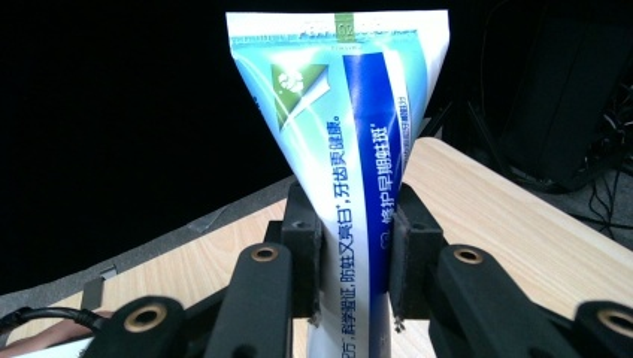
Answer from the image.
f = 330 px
the point at column 423, row 36 distance to camera - 8.2 cm
the point at column 194, row 300 distance to camera - 35.2 cm
the point at column 273, row 266 distance to camera - 6.6 cm
the point at column 356, row 158 distance to camera - 8.0 cm
